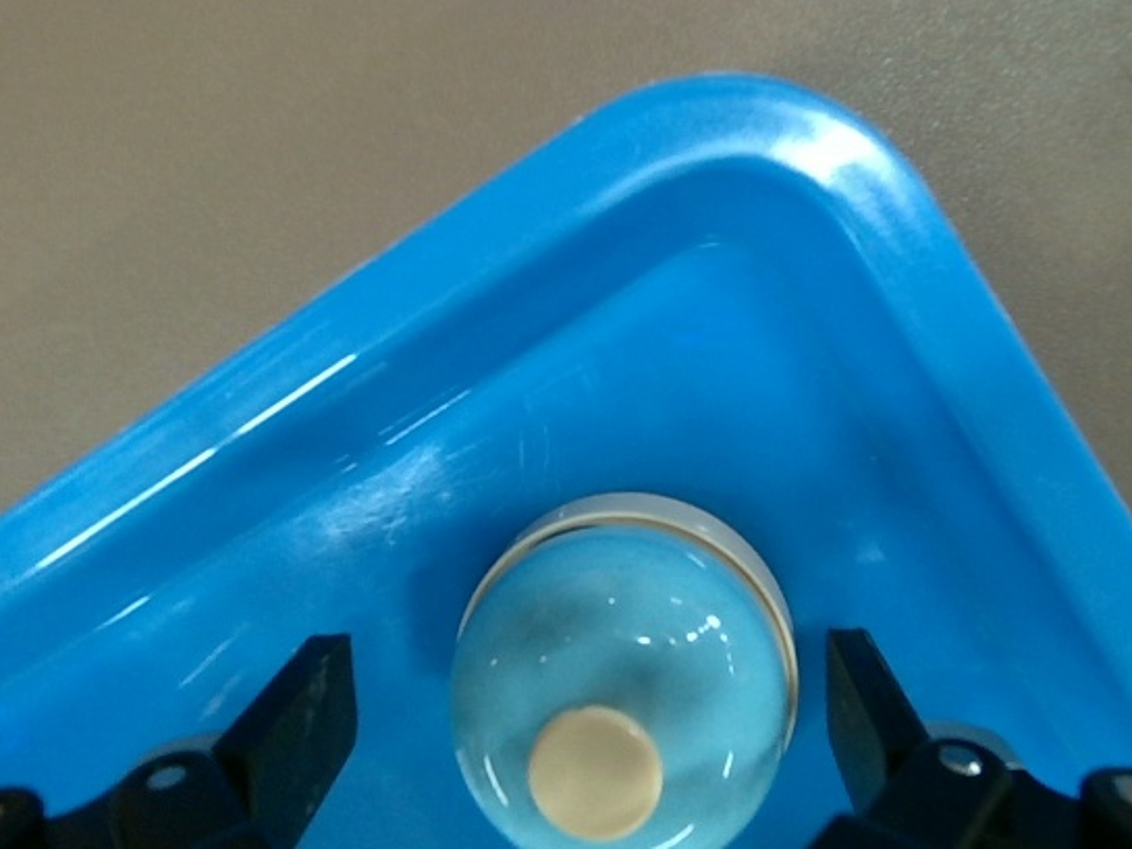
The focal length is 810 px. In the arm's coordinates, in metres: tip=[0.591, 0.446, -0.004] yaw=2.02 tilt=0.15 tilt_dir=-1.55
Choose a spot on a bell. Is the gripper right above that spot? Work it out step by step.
Bell: pixel (622, 686)
Where the gripper would land: (589, 646)
Offset right in the picture: about 0.012 m
Offset up in the picture: about 0.010 m, ignoring height (the point only appears below the landing spot because of the viewpoint)
Picture right, in the arm's axes = (cos(yaw), sin(yaw)) = (cos(2.02), sin(2.02)) = (-0.434, 0.901)
Picture up, in the arm's axes = (-sin(yaw), cos(yaw)) = (-0.901, -0.434)
Move = offset right * picture right + offset up * picture up = 0.012 * (-0.434, 0.901) + 0.010 * (-0.901, -0.434) = (-0.014, 0.006) m
Goal = tip + move = (0.591, 0.446) + (-0.014, 0.006) = (0.577, 0.452) m
Distance to move = sqrt((-0.014)^2 + 0.006^2) = 0.015 m
Lined up (within 0.02 m)? 0.015 < 0.02, so yes
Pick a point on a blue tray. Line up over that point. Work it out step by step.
Blue tray: pixel (950, 353)
Where the gripper would land: (589, 646)
Offset right in the picture: about 0.064 m
Offset up in the picture: about 0.060 m
Picture right, in the arm's axes = (cos(yaw), sin(yaw)) = (cos(2.02), sin(2.02)) = (-0.434, 0.901)
Picture up, in the arm's axes = (-sin(yaw), cos(yaw)) = (-0.901, -0.434)
Move = offset right * picture right + offset up * picture up = 0.064 * (-0.434, 0.901) + 0.060 * (-0.901, -0.434) = (-0.082, 0.032) m
Goal = tip + move = (0.591, 0.446) + (-0.082, 0.032) = (0.509, 0.478) m
Distance to move = sqrt((-0.082)^2 + 0.032^2) = 0.088 m
Lined up already (within 0.02 m)? 0.088 >= 0.02, so no
